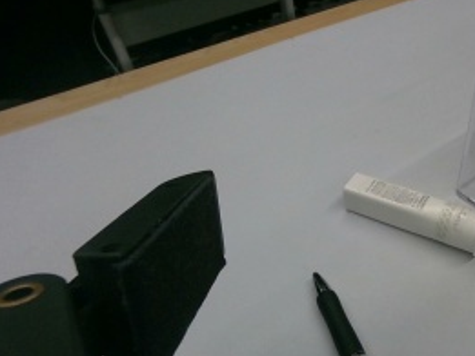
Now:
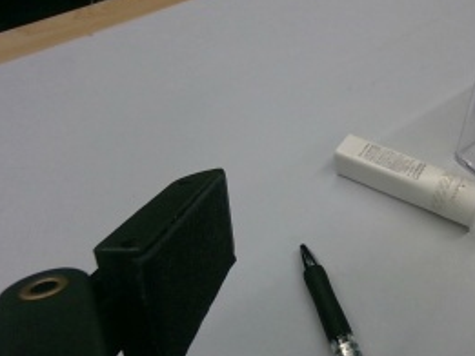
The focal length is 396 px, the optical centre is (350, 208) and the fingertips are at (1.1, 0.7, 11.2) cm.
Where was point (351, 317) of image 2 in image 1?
[363, 339]
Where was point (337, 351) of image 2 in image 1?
out of view
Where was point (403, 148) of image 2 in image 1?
[407, 184]
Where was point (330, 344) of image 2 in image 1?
out of view
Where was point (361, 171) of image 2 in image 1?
[368, 205]
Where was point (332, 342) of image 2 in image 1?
out of view
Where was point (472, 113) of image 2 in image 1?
[468, 153]
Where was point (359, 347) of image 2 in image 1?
out of view
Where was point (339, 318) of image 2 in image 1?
[352, 339]
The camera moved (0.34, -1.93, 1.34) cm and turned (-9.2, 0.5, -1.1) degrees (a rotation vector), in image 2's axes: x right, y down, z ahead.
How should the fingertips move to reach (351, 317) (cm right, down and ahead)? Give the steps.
Match in image 1: (363, 339)
Lens distortion: small
Without the rotation = (363, 339) rotated by (9.2, -0.5, 1.1) degrees = (357, 272)
Parallax in y = 272 − 317 = -45 px
Pixels from centre = 272 − 208 = 64 px
Depth = (focal length × move down − pixels from centre × move ahead) / parallax = (396 × (-1.93) − 64 × 1.34) / (-45) = (-764.28 − 85.76) / (-45) = -850.04 / (-45) = 18.9 cm
Right of the camera = (x − centre x) × depth / focal length = (351 − 350) × 18.9 / 396 = 0.0 cm
Down from the camera = (y − centre y) × depth / focal length = (317 − 208) × 18.9 / 396 = 5.2 cm
Offset = (right, down, depth) − fingertips = (0.0, 5.2, 18.9) − (1.1, 0.7, 11.2) = (-1.1, 4.5, 7.7) cm
Between the fingers? no
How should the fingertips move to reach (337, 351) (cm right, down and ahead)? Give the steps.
Match in image 1: out of view, so can't triangulate
Depth by eye ≈ 17.4 cm
Right of the camera = (x − centre x) × depth / focal length = (337 − 350) × 17.4 / 396 = -0.6 cm
Down from the camera = (y − centre y) × depth / focal length = (351 − 208) × 17.4 / 396 = 6.3 cm
Offset = (right, down, depth) − fingertips = (-0.6, 6.3, 17.4) − (1.1, 0.7, 11.2) = (-1.7, 5.6, 6.2) cm
Between the fingers? no
